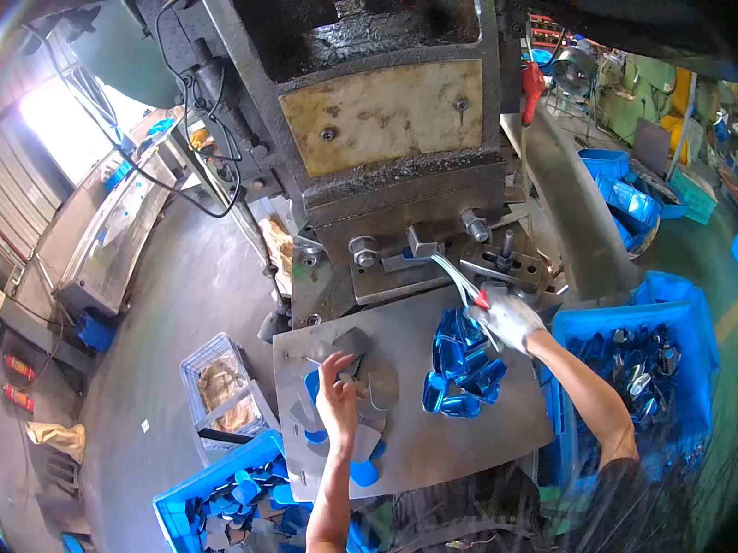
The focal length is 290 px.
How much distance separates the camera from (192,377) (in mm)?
1391

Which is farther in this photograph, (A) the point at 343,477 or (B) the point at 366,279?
(B) the point at 366,279

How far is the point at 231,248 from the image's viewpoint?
7.039ft

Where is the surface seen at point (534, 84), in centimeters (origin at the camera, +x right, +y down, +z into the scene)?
(25.4, -29.4, 30.5)

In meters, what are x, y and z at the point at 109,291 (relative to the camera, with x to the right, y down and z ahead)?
(-2.370, 0.108, 1.789)

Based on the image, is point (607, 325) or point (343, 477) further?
point (607, 325)

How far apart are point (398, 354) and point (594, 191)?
4.980 feet

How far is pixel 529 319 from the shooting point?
327 millimetres

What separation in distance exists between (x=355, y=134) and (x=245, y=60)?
132 millimetres

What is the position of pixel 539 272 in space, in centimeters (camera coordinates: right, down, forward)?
(32.4, -1.1, 47.1)

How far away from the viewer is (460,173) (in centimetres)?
30.6

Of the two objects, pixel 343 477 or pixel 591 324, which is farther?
pixel 591 324

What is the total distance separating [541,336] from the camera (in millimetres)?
313

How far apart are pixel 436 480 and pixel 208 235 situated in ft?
8.727

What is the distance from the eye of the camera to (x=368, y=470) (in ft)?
1.275

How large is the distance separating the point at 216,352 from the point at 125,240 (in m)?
1.861

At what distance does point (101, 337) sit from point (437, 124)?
3141 mm

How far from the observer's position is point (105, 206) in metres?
2.069

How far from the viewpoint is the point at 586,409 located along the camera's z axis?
256 millimetres

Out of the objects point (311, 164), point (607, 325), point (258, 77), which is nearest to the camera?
point (258, 77)

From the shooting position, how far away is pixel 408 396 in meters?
0.447

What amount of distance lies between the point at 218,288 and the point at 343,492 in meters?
1.900

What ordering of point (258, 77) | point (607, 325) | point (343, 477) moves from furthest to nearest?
point (607, 325)
point (343, 477)
point (258, 77)
